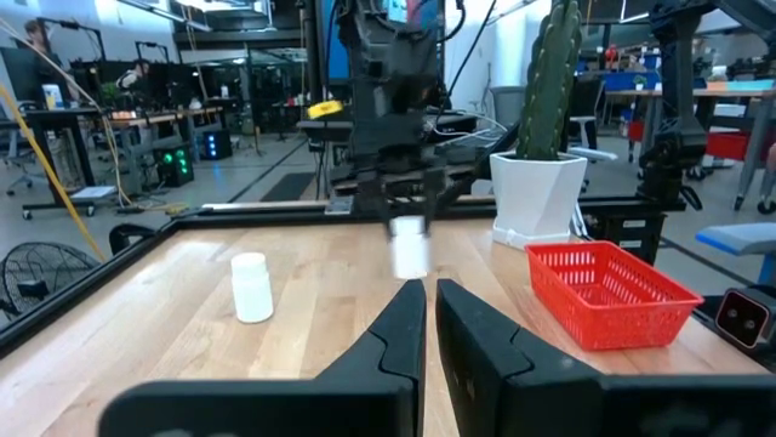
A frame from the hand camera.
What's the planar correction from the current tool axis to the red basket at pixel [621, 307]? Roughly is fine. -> right by 202 mm / down by 141 mm
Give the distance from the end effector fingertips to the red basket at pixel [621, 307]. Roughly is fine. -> 328 mm
